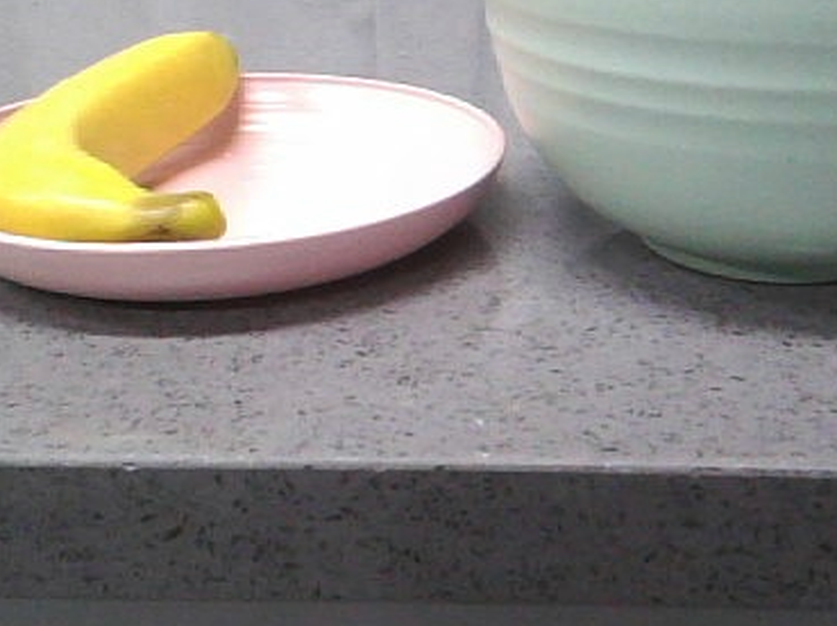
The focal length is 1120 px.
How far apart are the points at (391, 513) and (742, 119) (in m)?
0.128
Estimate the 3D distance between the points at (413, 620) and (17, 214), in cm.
15.3
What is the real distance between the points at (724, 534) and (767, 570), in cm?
1.5
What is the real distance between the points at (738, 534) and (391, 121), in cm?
25.9
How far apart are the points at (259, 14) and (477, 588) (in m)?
0.674
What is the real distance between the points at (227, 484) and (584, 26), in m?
0.143
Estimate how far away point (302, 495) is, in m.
0.256
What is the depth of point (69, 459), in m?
0.256
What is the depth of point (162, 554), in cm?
26.3
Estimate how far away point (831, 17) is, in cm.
25.5
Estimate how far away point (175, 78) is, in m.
0.413
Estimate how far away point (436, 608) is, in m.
0.293
